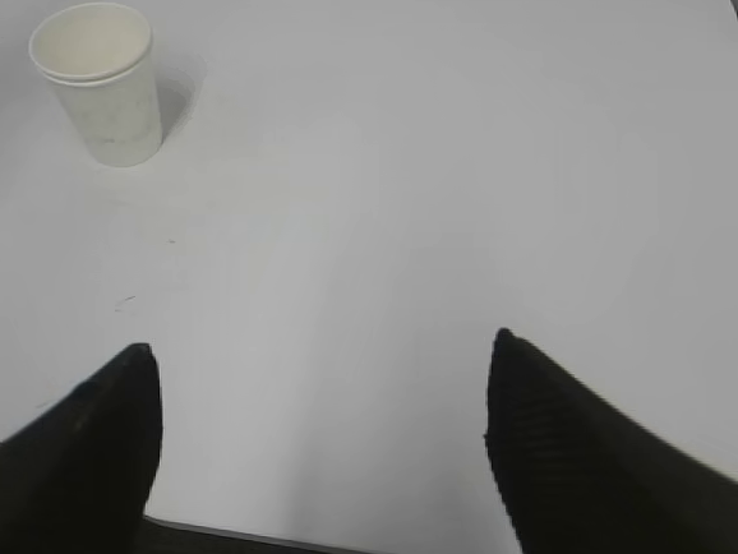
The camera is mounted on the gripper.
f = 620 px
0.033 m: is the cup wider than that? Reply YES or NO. YES
